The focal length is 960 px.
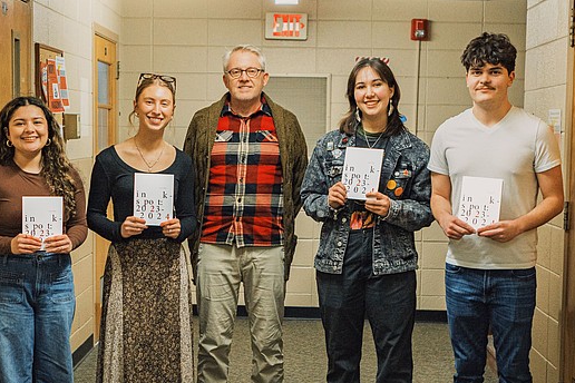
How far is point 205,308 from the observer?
3782mm

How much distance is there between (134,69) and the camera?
720 centimetres

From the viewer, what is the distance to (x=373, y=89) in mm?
3540

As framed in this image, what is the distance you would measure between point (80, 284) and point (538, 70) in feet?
9.45

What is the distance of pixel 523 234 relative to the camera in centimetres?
339

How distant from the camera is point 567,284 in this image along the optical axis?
3884 mm

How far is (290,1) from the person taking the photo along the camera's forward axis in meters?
6.57

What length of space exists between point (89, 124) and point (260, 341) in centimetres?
249

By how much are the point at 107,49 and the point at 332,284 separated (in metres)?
3.49

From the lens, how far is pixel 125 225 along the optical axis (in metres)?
3.49

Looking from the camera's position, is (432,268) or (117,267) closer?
(117,267)

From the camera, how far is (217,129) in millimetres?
3812

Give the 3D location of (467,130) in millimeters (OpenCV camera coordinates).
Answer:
(647, -217, 3488)

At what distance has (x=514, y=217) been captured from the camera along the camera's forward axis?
3429mm

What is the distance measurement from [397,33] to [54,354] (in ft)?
14.4

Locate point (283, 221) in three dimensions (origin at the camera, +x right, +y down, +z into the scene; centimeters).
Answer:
(-2, 12, 389)

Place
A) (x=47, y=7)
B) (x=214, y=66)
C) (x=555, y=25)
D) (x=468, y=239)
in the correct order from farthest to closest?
(x=214, y=66), (x=47, y=7), (x=555, y=25), (x=468, y=239)

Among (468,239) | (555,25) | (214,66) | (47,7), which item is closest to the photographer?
(468,239)

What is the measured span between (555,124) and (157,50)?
3850mm

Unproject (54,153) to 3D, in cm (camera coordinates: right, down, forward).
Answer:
(-86, -14, 355)

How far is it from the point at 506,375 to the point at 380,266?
0.60 metres

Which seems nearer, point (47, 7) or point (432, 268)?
point (47, 7)

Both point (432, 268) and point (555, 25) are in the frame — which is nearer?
point (555, 25)
